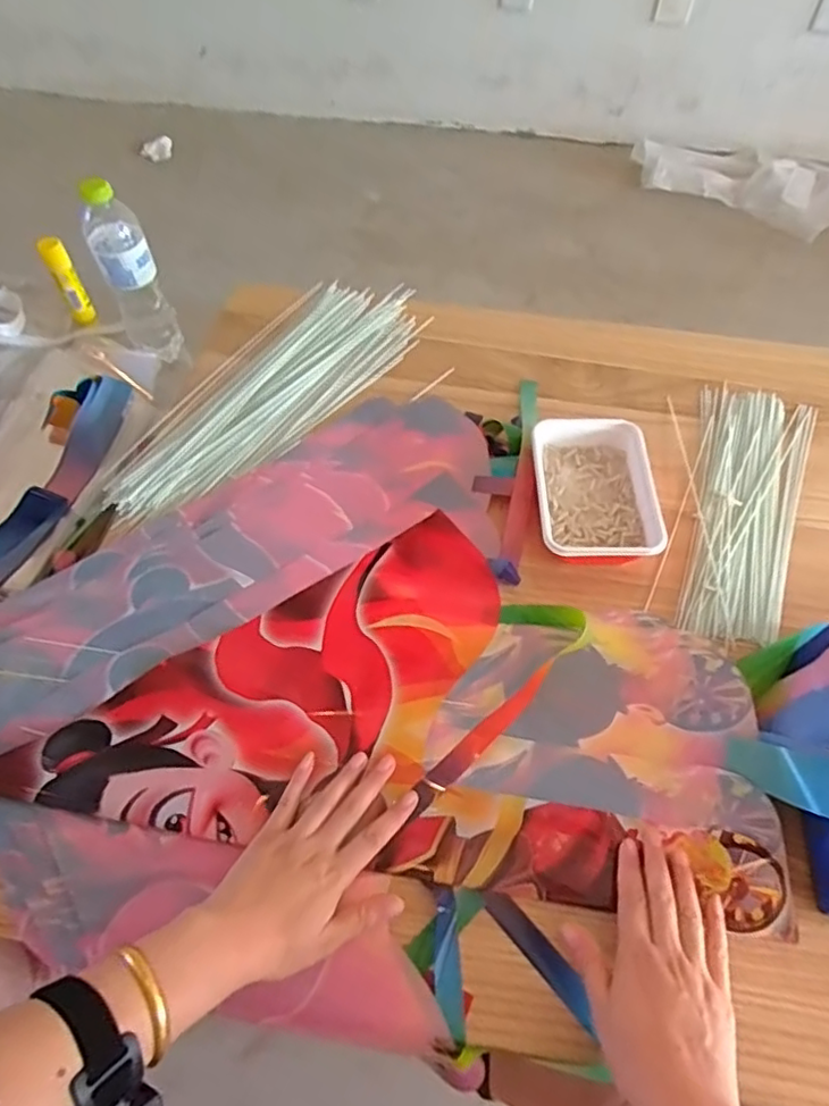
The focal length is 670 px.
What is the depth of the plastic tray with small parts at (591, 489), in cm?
67.8
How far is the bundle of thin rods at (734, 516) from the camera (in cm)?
69.5
